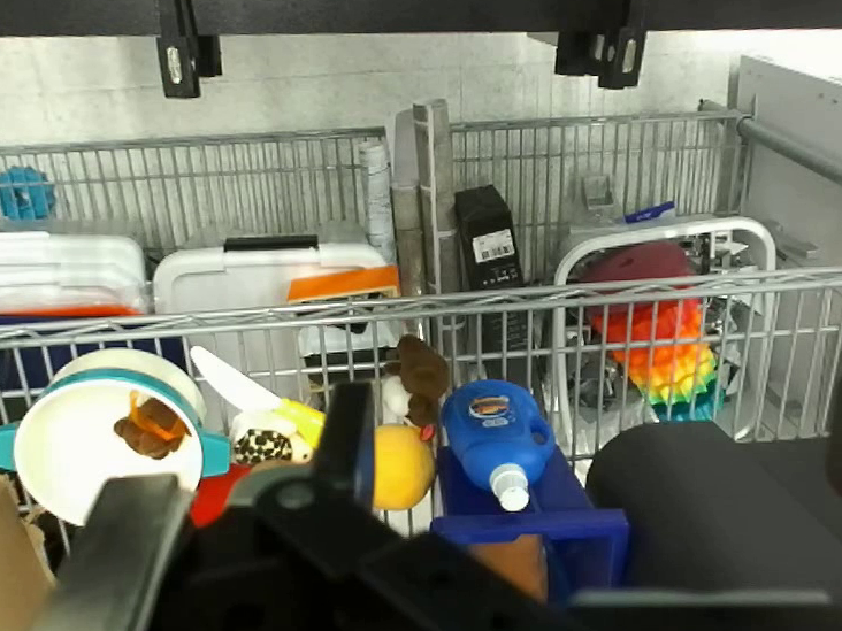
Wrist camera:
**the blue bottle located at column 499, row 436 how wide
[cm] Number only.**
7.0

